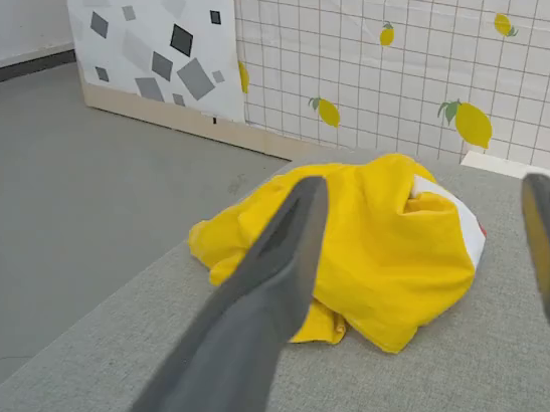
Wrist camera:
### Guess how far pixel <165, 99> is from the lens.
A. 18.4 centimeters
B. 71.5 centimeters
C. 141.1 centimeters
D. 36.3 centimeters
C

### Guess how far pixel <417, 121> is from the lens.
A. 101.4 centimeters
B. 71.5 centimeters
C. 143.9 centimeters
A

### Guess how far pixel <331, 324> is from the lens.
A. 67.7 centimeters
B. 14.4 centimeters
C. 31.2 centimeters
C

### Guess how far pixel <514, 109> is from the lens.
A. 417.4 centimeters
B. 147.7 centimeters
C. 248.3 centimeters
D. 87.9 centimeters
D

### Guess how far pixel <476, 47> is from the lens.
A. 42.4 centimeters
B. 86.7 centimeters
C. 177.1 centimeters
B

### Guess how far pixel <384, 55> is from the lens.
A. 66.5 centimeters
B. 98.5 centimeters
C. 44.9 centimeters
B

